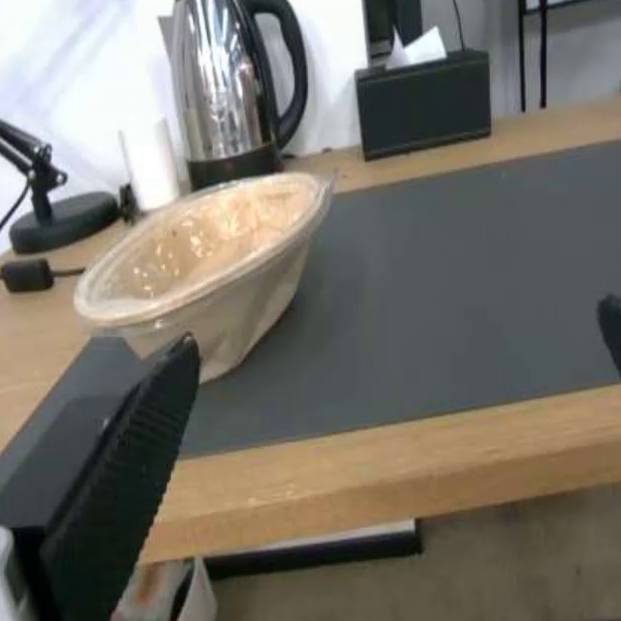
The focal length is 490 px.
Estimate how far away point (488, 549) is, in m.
1.097
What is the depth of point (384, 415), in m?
0.263
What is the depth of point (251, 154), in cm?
73.1
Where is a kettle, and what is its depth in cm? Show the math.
Location: (234, 130)
Opposite edges: (174, 84), (306, 65)
Size in pixels = √((306 − 174)² + (84 − 65)²) = 133 px
Physical size ≈ 19.9 cm
Distance = focal length × physical size / size in pixels = 490 × 19.9 / 133 = 73.3 cm
